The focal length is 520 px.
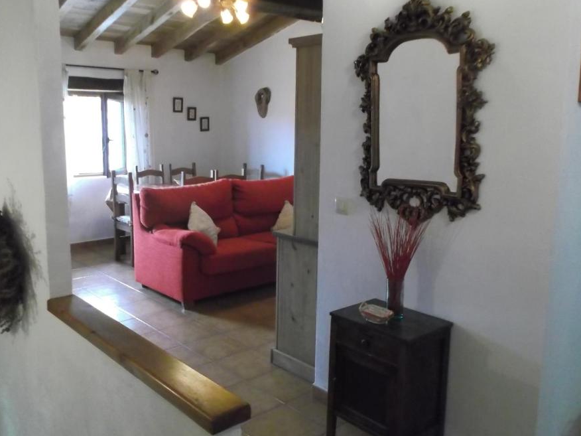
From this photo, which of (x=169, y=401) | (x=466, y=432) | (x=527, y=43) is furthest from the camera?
(x=466, y=432)

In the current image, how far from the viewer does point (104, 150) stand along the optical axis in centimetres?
668

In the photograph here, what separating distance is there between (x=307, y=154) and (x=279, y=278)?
0.83 metres

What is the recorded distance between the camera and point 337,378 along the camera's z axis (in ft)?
7.87

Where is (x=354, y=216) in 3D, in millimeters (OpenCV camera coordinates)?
(320, -7, 2609)

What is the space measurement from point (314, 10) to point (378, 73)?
10.4ft

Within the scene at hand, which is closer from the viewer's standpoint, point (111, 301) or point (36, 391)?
point (36, 391)

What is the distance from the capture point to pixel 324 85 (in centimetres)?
267

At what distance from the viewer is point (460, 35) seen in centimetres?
209

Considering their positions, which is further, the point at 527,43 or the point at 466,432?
the point at 466,432

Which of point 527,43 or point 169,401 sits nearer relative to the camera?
point 169,401

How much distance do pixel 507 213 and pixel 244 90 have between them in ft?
19.1

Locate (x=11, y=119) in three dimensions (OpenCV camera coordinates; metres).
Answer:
(-1.09, -0.38, 1.97)

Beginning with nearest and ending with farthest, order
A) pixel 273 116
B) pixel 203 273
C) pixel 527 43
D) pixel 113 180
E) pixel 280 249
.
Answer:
pixel 527 43, pixel 280 249, pixel 203 273, pixel 113 180, pixel 273 116

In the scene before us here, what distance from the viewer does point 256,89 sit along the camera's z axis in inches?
282

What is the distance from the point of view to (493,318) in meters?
2.14

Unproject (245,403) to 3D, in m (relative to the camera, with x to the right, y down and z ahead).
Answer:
(-0.10, 0.43, 1.20)

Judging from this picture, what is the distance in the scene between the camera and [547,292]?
199 cm

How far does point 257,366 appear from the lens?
3.36 m

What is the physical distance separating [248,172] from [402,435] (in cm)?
555

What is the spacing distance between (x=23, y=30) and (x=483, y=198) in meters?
1.85

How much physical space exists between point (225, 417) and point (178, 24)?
19.5ft

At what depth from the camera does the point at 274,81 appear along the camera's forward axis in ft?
22.5
